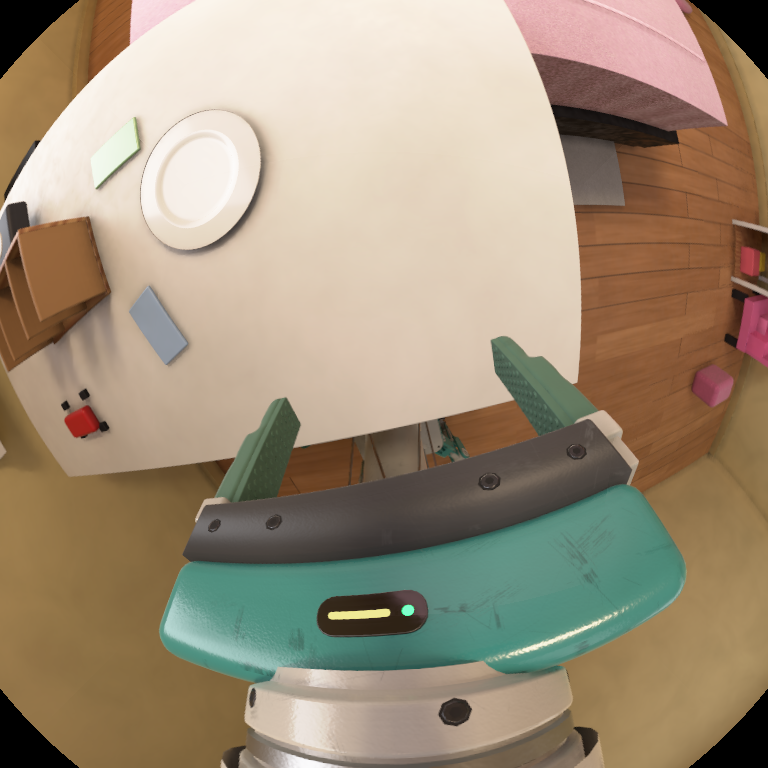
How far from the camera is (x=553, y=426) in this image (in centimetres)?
8.6

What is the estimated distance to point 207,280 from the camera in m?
0.289

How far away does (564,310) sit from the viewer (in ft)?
1.027

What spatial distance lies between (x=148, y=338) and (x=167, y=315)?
0.054 meters

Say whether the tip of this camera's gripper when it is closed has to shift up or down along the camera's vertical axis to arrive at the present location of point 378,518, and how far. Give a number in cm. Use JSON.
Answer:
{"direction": "down", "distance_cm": 2.7}

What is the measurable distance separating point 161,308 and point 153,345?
5.9 centimetres

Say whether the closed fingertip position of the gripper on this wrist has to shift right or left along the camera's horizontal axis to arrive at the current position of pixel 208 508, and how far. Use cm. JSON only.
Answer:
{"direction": "left", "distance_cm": 5.5}

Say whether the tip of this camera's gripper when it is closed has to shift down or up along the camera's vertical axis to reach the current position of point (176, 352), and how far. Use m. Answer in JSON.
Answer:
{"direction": "up", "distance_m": 0.042}

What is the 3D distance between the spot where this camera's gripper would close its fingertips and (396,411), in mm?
231

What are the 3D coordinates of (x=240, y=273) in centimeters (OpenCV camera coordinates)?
(-16.1, -12.4, 28.8)

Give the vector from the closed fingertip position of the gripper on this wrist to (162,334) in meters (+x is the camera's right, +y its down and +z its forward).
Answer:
(-0.296, -0.066, 0.158)

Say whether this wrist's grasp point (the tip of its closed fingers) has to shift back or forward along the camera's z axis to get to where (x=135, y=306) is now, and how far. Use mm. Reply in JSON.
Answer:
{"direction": "forward", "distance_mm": 136}

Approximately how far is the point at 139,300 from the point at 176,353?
9.3cm

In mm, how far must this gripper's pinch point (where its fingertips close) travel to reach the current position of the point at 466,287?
203

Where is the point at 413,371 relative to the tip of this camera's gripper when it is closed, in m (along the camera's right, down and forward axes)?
(0.032, -0.015, 0.200)

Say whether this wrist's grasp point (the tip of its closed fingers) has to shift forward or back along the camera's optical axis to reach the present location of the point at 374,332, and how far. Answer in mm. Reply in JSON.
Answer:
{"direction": "forward", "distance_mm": 175}

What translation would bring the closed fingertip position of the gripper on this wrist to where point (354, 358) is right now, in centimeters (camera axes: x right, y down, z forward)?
(-3.7, -3.0, 19.0)

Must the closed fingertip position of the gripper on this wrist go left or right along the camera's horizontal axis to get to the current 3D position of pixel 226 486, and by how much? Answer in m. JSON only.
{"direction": "left", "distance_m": 0.064}

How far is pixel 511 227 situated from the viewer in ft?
0.880

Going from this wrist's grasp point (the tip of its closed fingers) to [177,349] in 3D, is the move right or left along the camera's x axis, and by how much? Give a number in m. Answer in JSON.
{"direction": "left", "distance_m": 0.276}
